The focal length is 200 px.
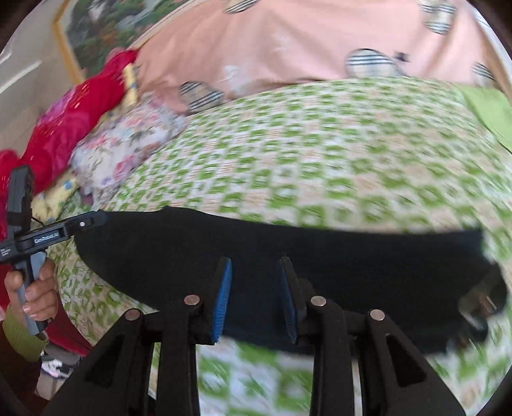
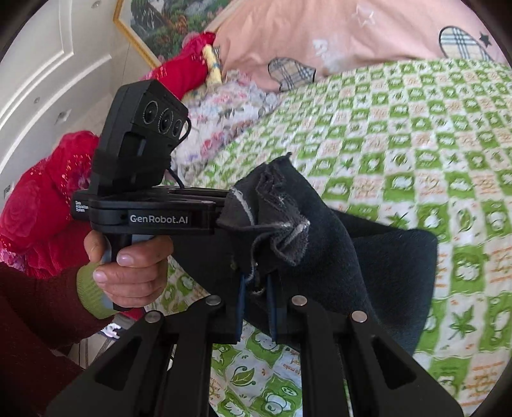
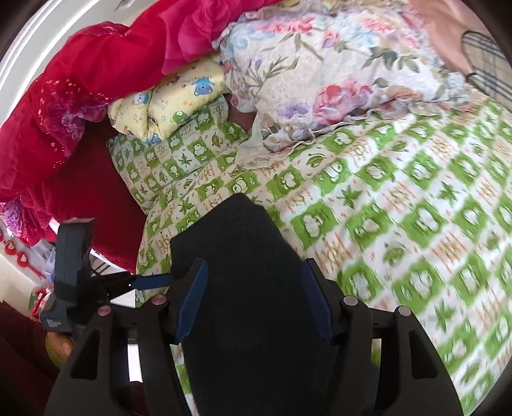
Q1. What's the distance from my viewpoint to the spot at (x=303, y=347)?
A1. Approximately 11.5 centimetres.

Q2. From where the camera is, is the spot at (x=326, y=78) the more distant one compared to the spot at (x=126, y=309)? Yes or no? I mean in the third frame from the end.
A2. yes

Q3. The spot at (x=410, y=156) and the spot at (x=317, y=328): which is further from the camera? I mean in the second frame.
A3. Looks like the spot at (x=410, y=156).

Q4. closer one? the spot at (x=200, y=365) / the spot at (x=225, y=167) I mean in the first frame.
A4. The spot at (x=200, y=365) is in front.

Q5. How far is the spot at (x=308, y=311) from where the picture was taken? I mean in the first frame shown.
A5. Maybe 7.4 centimetres.

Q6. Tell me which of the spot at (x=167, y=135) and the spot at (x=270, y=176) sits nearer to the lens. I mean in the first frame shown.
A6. The spot at (x=270, y=176) is the nearer one.

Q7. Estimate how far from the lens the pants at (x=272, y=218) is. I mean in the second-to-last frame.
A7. Somewhere near 9.9 centimetres.

